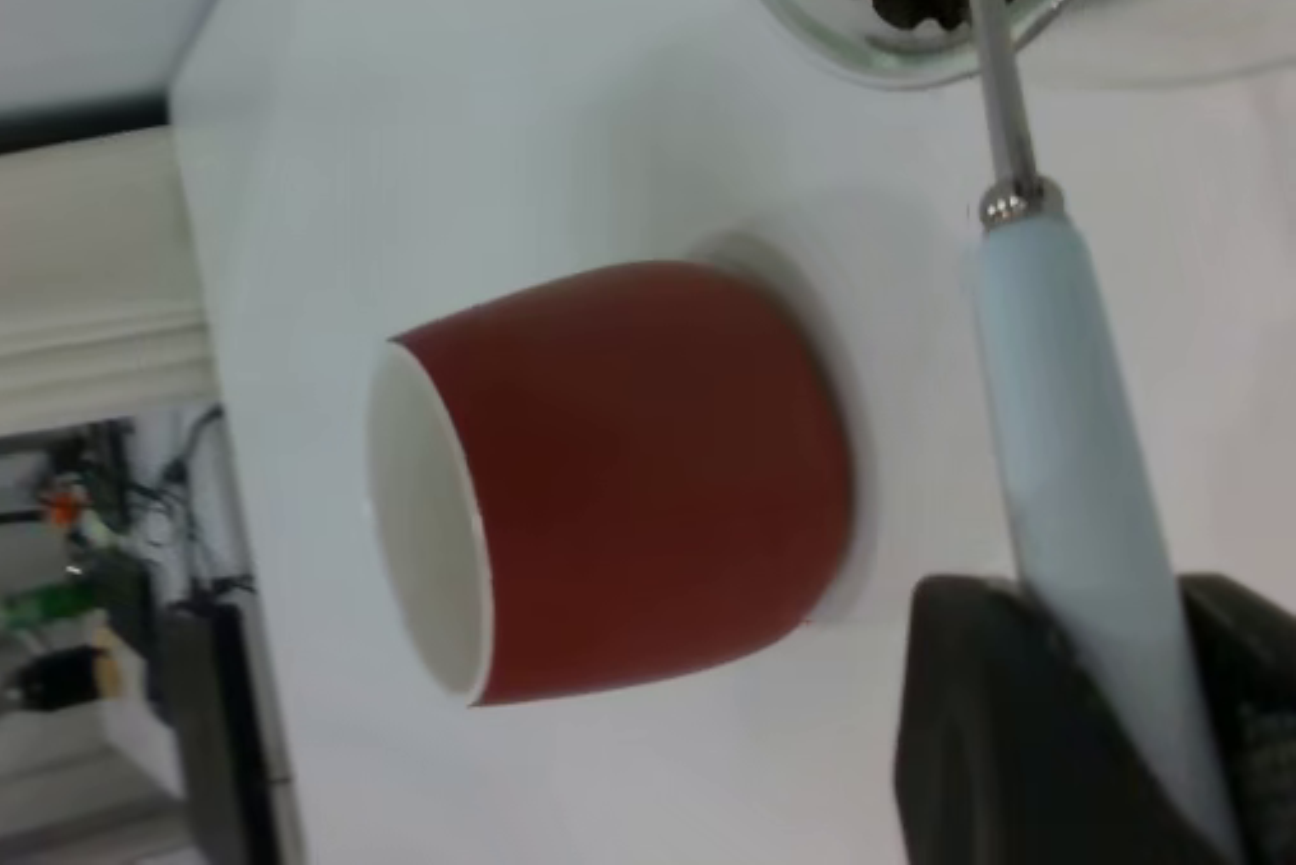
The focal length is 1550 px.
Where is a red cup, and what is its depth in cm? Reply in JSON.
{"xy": [613, 480], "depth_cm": 30.9}
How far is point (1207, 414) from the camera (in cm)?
24.7
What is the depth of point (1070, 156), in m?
0.27
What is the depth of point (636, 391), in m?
0.32
